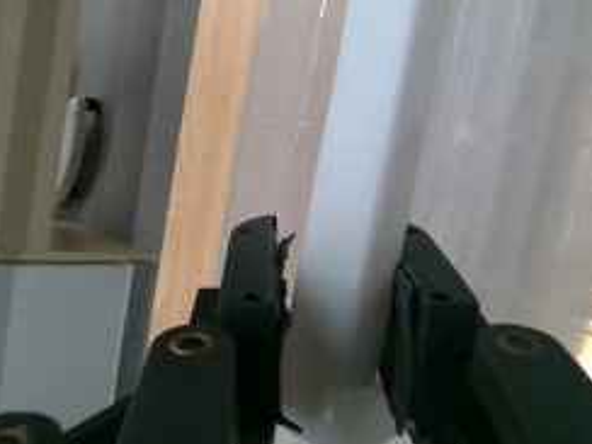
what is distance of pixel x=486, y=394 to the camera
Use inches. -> about 2.7 in
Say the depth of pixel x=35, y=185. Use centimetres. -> about 134.8 cm
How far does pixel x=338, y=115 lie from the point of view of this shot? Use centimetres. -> about 9.4 cm
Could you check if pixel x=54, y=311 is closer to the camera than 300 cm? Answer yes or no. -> yes
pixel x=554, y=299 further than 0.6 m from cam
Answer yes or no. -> no
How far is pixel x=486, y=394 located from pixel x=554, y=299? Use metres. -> about 0.240 m
